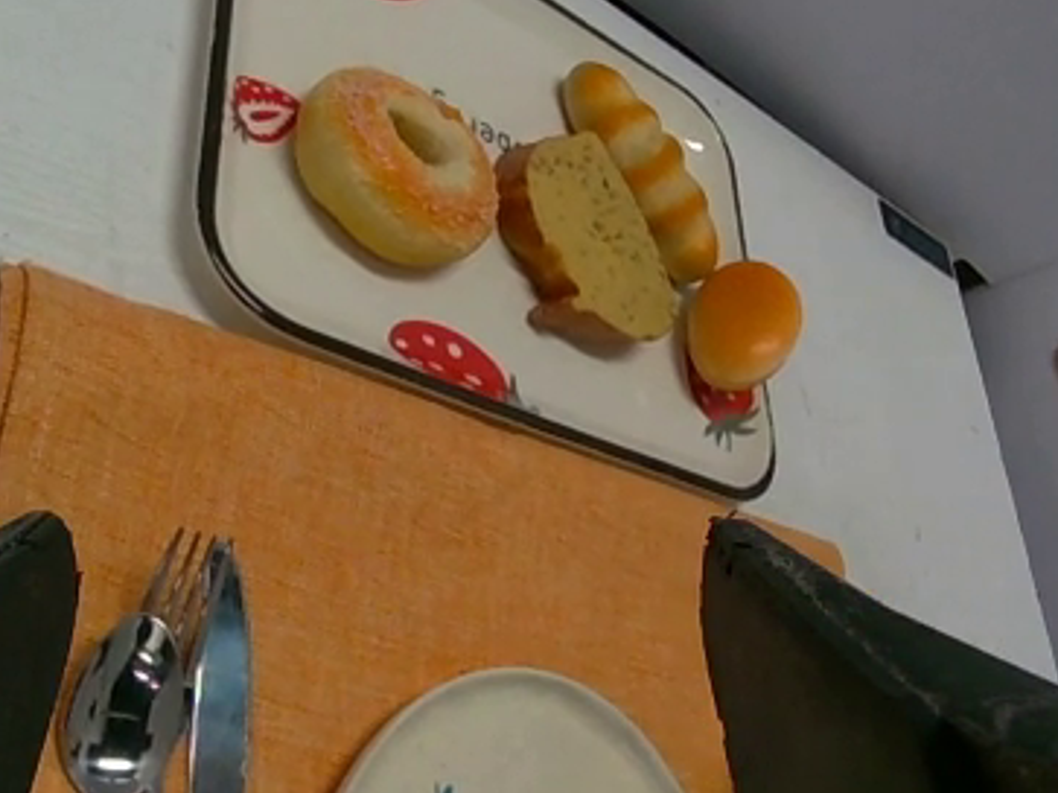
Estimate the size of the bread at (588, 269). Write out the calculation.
True size ≈ 10.4 cm
Edge pixels: (543, 140), (614, 341)
Size in the image = sqrt((614 - 543)^2 + (341 - 140)^2) = 213 px
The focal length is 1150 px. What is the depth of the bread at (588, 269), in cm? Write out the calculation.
Depth = focal length * true size / size in the image = 1150 * 10.4 / 213 = 56.2 cm
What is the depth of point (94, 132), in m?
0.408
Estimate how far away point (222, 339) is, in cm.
39.4
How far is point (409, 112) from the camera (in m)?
0.476
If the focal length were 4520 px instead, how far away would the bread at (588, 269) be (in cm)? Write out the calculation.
Depth = focal length * true size / size in the image = 4520 * 10.4 / 213 = 220.7 cm
